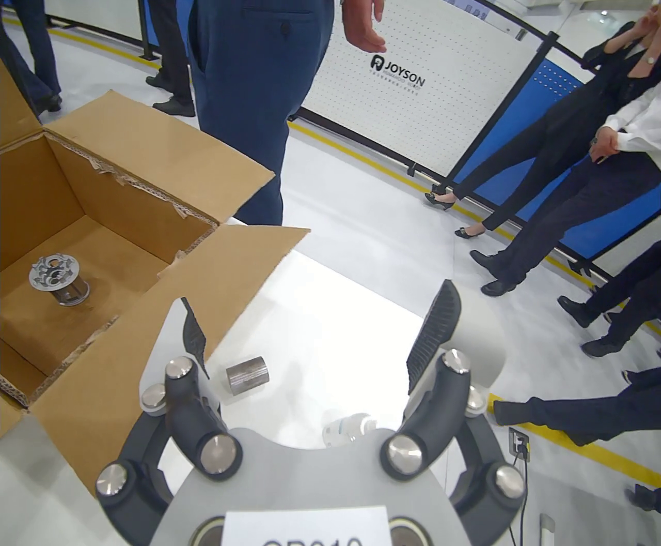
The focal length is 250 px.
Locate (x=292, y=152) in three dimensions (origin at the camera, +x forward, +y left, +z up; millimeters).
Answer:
(1793, 249, 862)

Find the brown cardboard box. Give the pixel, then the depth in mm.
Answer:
(155,155), 306 mm

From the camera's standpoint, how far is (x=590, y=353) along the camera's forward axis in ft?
4.769

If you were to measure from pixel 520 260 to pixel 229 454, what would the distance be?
67.13 inches

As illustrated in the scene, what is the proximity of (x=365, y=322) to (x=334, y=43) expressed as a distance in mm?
2125

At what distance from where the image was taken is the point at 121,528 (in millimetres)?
51

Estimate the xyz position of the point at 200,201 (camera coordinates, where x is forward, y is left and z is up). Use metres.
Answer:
(0.287, 0.147, 0.080)

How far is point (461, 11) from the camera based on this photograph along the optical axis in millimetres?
1362

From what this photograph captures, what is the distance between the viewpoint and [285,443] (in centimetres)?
31.5

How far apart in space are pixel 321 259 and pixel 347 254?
156 millimetres

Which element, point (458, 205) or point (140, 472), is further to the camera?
point (458, 205)

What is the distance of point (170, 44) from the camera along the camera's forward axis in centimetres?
139.3

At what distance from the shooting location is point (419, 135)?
1903mm

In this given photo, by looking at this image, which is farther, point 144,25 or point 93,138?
point 144,25

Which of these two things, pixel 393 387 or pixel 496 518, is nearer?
pixel 496 518

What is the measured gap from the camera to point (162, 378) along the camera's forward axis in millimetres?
79

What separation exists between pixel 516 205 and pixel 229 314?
1.858 metres

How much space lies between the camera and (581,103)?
1047 mm
